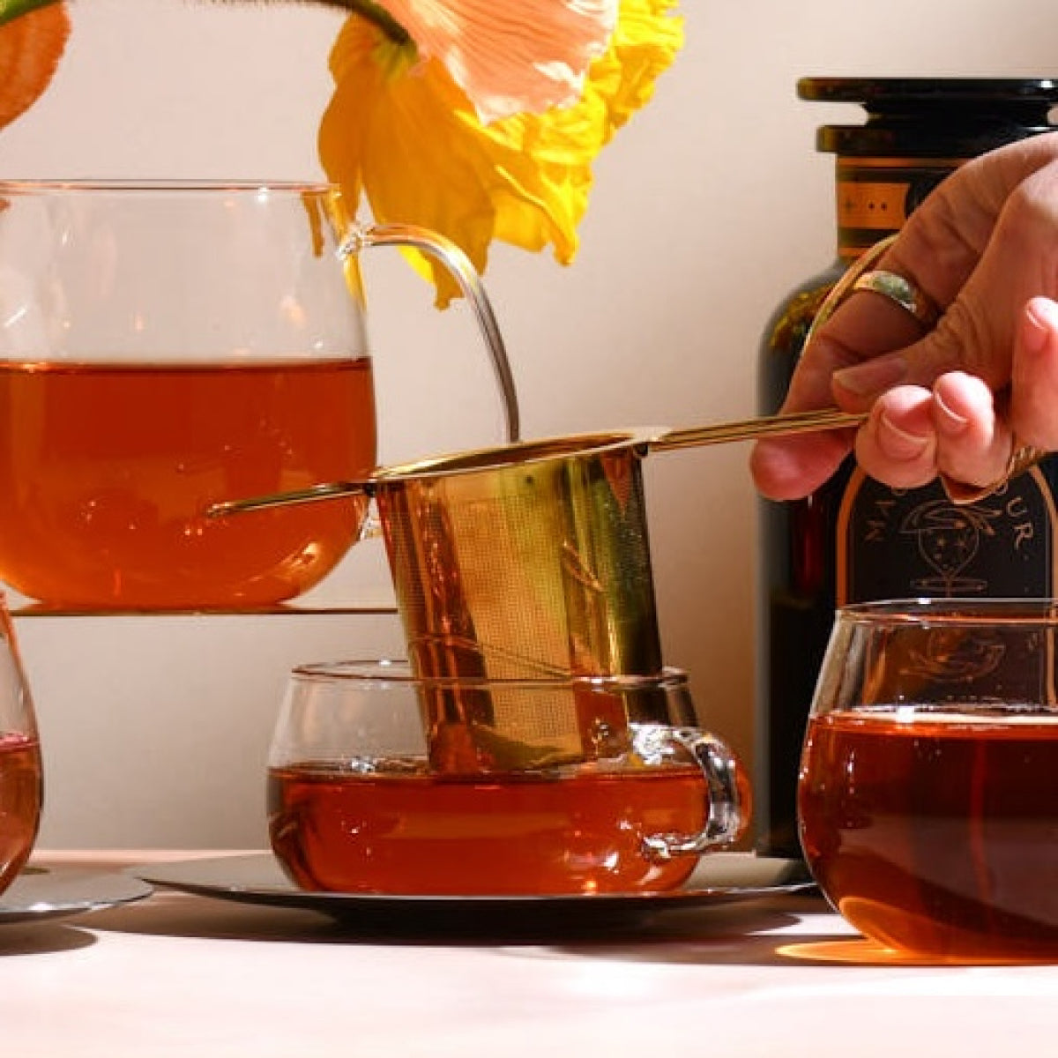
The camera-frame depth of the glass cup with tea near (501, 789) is 0.87 m.
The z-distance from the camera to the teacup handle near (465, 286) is 0.95 m.
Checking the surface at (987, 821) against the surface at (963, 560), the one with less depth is the surface at (987, 821).
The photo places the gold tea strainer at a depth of 0.89 m.
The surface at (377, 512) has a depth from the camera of 0.92 m.
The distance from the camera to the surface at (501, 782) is 0.87 m.
